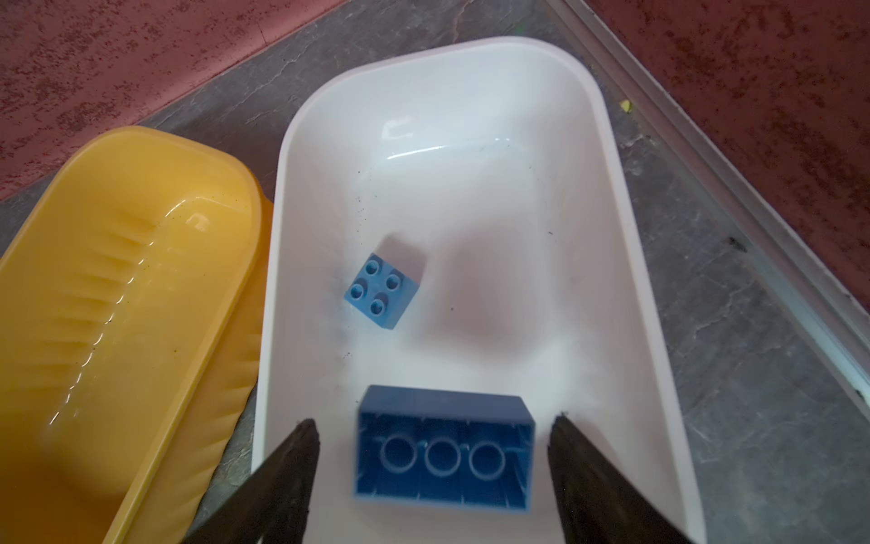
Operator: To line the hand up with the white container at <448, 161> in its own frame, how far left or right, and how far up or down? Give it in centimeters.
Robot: It's 1.6cm right and 5.1cm up.
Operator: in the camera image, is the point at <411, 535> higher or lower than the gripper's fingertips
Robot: The point at <411, 535> is lower in the camera image.
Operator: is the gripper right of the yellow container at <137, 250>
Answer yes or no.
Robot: yes
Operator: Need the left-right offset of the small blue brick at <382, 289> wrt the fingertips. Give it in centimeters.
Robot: Estimate: 2.6cm left.
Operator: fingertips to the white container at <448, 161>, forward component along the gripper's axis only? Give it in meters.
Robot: About 0.159m along the axis.
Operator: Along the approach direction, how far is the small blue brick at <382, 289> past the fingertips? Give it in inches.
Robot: 3.7in along the approach axis.
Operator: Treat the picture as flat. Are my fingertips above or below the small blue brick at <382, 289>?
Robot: In the picture, the fingertips are below the small blue brick at <382, 289>.
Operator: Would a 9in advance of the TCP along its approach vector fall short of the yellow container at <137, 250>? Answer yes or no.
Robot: no
